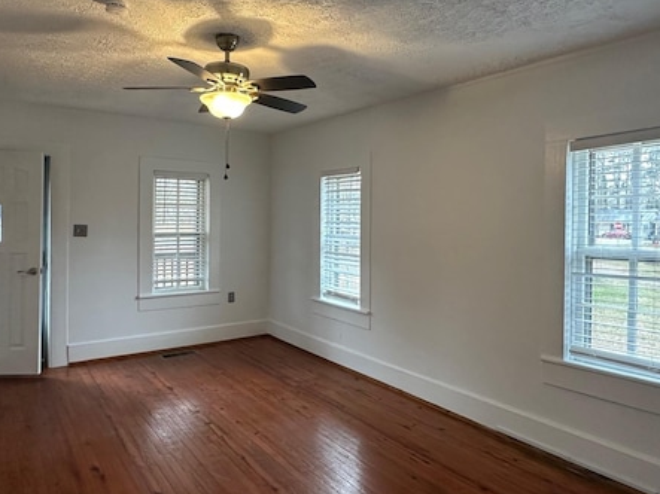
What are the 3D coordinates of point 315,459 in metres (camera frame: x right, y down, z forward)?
(-0.09, 1.29, 3.03)

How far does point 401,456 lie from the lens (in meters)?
3.12

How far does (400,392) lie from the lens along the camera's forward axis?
4.22 meters

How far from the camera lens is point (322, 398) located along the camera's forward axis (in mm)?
4052

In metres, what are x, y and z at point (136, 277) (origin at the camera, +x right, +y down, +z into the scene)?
(-2.05, 0.32, 5.06)

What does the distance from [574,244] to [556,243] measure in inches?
4.0

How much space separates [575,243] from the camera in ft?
10.1

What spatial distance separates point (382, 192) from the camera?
14.4ft

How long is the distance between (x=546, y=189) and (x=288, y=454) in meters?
2.35

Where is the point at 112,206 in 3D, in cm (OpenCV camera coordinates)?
(-222, -42, 484)

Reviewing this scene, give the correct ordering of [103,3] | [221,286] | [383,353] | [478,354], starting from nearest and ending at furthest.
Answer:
[103,3] < [478,354] < [383,353] < [221,286]

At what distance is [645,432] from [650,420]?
7 cm

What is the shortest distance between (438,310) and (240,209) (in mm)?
2858

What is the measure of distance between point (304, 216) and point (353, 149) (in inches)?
42.2

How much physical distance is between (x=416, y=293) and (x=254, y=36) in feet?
7.91

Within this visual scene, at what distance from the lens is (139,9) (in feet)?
7.73

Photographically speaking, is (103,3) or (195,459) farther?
(195,459)

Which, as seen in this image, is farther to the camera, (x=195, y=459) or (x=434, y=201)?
(x=434, y=201)

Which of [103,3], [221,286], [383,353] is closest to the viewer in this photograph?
[103,3]

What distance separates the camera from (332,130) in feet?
16.2

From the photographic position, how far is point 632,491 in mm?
2780

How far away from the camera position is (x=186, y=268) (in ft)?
18.1
